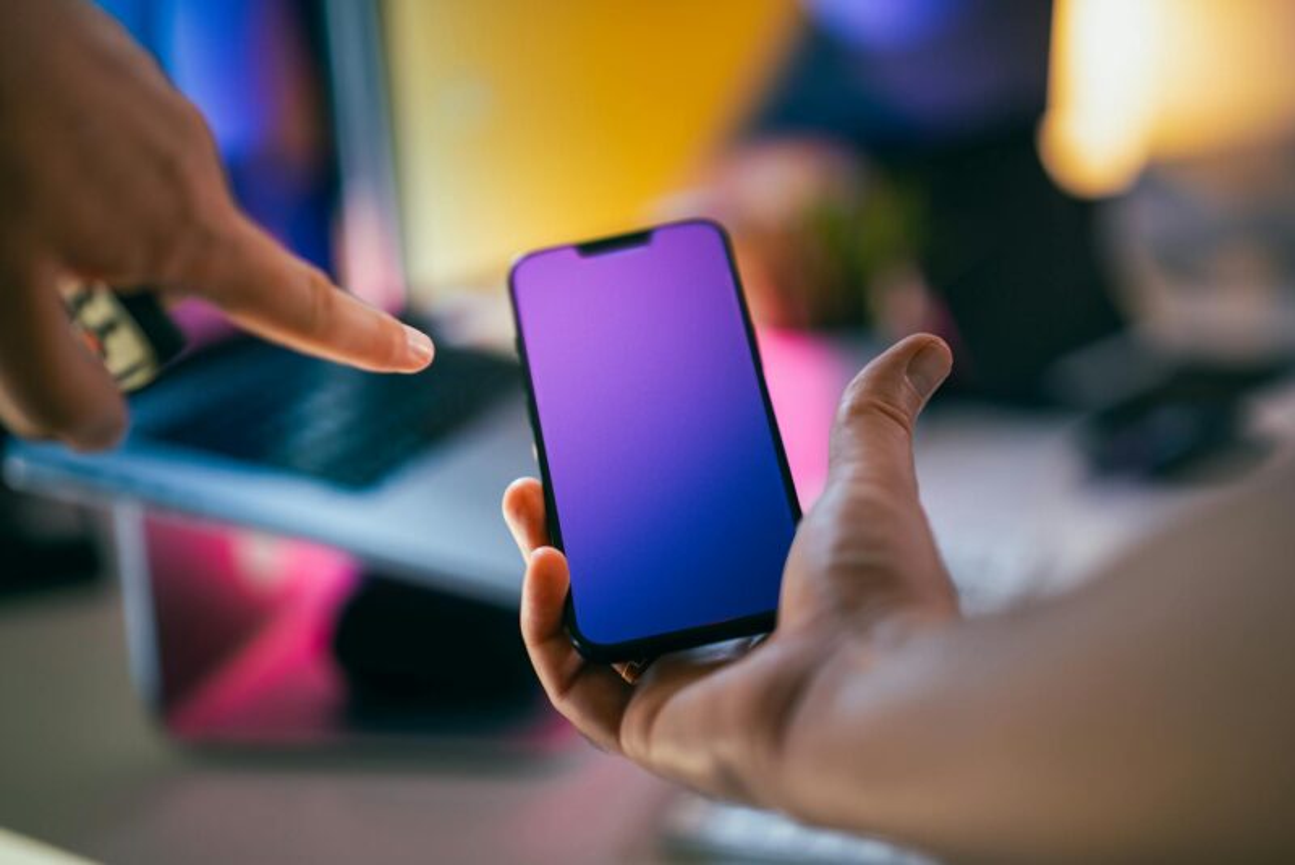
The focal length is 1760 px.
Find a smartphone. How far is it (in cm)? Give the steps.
Location: (653, 441)
Edge pixels: (620, 237), (688, 645)
Size in the image = √((688 - 620)² + (645 - 237)²) = 414 px
Real size ≈ 14.0 cm
Distance from the camera = focal length · real size / size in the image = 1760 · 14.0 / 414 = 59.5 cm
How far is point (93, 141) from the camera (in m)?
0.553
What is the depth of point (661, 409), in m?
0.598
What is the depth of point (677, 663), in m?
0.573
